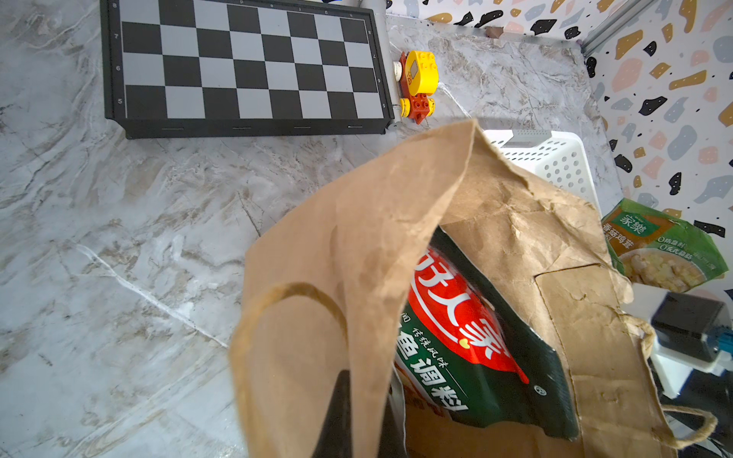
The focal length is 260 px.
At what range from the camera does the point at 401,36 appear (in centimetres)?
46.8

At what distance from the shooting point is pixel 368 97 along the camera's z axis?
0.380 m

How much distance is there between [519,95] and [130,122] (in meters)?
0.652

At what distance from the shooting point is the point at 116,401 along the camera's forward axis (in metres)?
0.275

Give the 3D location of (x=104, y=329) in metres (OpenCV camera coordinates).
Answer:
(-0.285, 0.095, 0.283)

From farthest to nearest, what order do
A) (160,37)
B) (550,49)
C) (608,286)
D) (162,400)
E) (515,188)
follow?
(550,49), (160,37), (162,400), (608,286), (515,188)

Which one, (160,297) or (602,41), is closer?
(160,297)

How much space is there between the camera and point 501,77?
1.714ft

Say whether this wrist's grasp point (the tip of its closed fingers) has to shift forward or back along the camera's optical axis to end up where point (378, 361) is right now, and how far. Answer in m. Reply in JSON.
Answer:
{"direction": "back", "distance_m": 0.026}

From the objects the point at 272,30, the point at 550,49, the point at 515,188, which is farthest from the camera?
the point at 550,49

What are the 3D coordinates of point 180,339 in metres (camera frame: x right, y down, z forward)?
(-0.213, 0.111, 0.299)

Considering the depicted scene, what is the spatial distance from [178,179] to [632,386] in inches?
18.25

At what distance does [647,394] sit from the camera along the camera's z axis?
15.8cm

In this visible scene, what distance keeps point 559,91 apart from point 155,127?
0.750 m

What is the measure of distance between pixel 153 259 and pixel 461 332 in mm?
345

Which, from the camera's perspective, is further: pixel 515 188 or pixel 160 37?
pixel 160 37

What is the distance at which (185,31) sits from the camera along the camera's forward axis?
319 millimetres

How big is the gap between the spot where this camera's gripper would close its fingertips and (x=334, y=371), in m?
0.035

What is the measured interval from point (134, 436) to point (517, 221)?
41.8 cm

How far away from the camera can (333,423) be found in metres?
0.068

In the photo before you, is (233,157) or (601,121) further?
(601,121)

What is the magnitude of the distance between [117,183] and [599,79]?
100.0cm

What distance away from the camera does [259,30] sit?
0.348m

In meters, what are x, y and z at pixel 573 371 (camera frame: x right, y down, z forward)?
(0.147, 0.087, 0.178)

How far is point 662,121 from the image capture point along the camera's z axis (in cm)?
55.3

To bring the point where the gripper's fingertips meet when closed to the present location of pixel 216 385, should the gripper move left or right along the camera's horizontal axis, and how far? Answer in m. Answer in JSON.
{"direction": "left", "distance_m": 0.172}

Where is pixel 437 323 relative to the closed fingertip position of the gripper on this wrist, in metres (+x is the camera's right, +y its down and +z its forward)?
(0.048, 0.001, 0.069)
